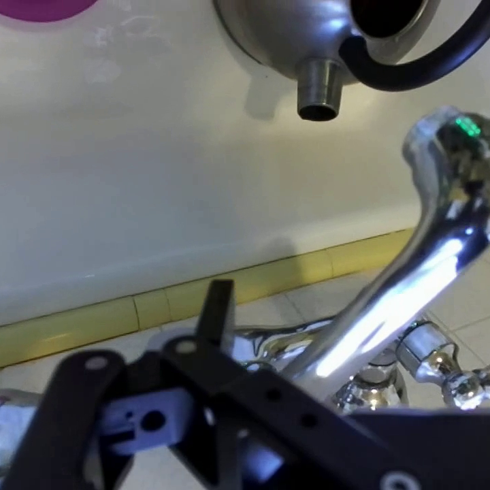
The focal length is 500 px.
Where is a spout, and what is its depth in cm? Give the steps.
Position in the image: (318, 90)
Opposite edges: (320, 58), (320, 120)
Size in pixels = 120 - 58 = 62 px
Actual size ≈ 4.8 cm
Depth = focal length * actual size / size in pixels = 500 * 4.8 / 62 = 38.7 cm
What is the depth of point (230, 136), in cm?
51.2
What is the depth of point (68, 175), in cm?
45.3
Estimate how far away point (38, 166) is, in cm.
43.7
